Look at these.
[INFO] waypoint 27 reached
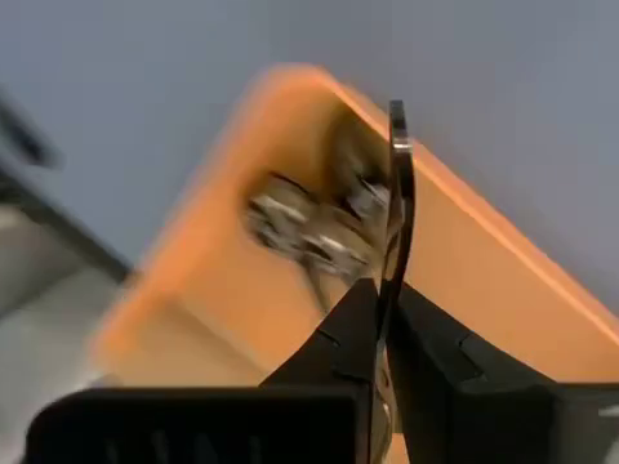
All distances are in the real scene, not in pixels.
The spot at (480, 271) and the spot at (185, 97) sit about 17.8 cm from each other.
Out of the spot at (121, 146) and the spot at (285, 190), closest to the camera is the spot at (285, 190).
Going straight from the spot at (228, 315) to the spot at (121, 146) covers 11.8 cm.
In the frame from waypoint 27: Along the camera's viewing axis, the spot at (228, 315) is 27.1 cm out.
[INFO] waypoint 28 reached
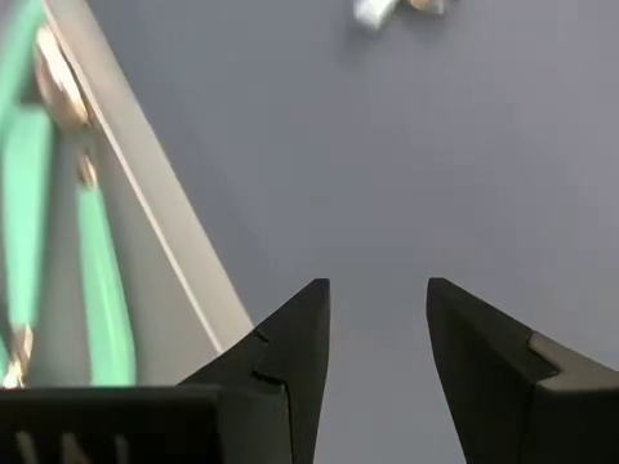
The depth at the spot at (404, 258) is 20.7 cm.
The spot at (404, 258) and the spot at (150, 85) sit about 16.1 cm from each other.
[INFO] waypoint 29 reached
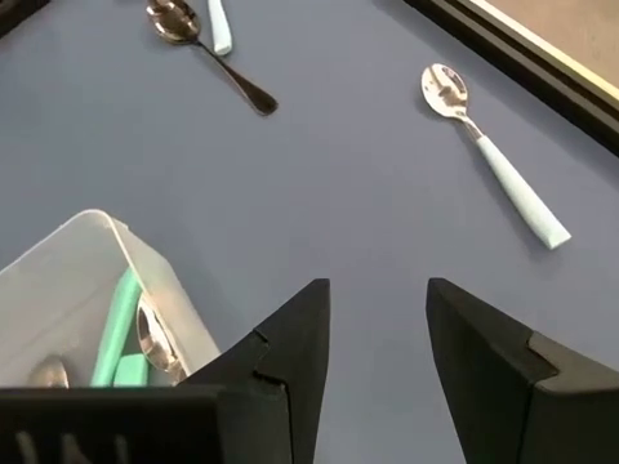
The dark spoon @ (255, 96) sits 34.9 cm from the camera.
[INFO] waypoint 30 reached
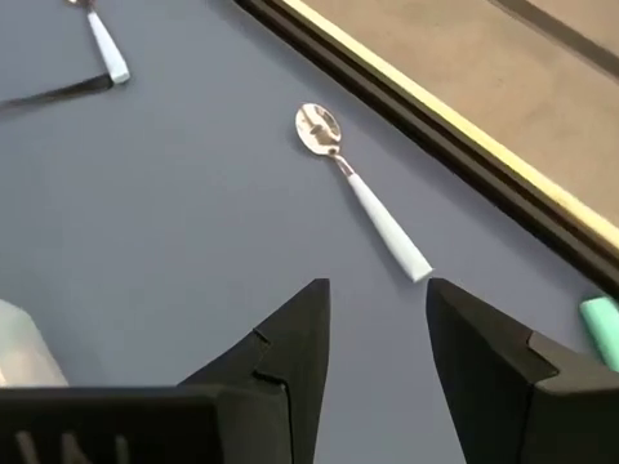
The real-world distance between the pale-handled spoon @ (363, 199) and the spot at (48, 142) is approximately 26.0 cm.
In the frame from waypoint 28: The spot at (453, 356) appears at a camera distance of 8.6 cm.
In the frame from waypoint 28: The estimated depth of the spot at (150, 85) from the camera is 23.0 cm.
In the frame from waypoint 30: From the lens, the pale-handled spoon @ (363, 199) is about 29.2 cm away.
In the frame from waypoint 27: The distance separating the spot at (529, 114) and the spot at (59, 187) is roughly 26.9 cm.
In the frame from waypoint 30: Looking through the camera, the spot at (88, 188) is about 33.4 cm away.
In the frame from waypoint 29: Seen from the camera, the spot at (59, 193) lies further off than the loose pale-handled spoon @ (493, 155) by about 9.5 cm.
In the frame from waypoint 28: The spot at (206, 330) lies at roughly 21.4 cm from the camera.
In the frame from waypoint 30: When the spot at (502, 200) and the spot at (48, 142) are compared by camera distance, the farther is the spot at (48, 142).
